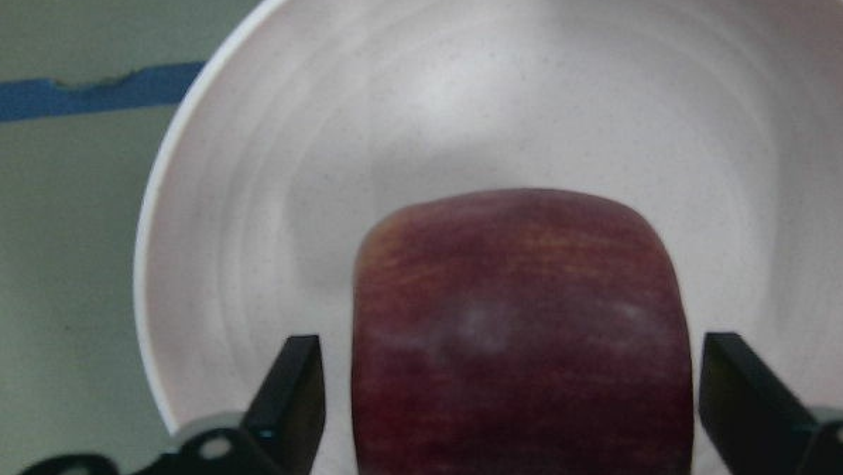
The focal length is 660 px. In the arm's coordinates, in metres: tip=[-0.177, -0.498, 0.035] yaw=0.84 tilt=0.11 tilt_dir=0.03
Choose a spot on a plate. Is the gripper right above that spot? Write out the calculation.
Plate: pixel (623, 41)
Going straight down, the gripper lands at: (510, 354)
Gap right in the picture ≈ 0.031 m
Gap up in the picture ≈ 0.072 m
Picture right, in the arm's axes = (cos(yaw), sin(yaw)) = (cos(0.84), sin(0.84)) = (0.667, 0.745)
Picture up, in the arm's axes = (-sin(yaw), cos(yaw)) = (-0.745, 0.667)
Move = gap right × picture right + gap up × picture up = 0.031 × (0.667, 0.745) + 0.072 × (-0.745, 0.667) = (-0.033, 0.071) m
New position = tip + move = (-0.177, -0.498) + (-0.033, 0.071) = (-0.210, -0.427) m
Distance to move = √((-0.033)² + 0.071²) = 0.078 m
Lined up (within 0.02 m)? 0.078 ≥ 0.02, so no
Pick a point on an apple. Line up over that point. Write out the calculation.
Apple: pixel (523, 380)
Going straight down, the gripper lands at: (510, 354)
Gap right in the picture ≈ -0.004 m
Gap up in the picture ≈ 0.022 m, after correcting for the viewing angle (in raw pixels, the point is below the landing spot)
Picture right, in the arm's axes = (cos(yaw), sin(yaw)) = (cos(0.84), sin(0.84)) = (0.667, 0.745)
Picture up, in the arm's axes = (-sin(yaw), cos(yaw)) = (-0.745, 0.667)
Move = gap right × picture right + gap up × picture up = -0.004 × (0.667, 0.745) + 0.022 × (-0.745, 0.667) = (-0.019, 0.012) m
New position = tip + move = (-0.177, -0.498) + (-0.019, 0.012) = (-0.196, -0.486) m
Distance to move = √((-0.019)² + 0.012²) = 0.022 m
Already lined up (within 0.02 m)? 0.022 ≥ 0.02, so no
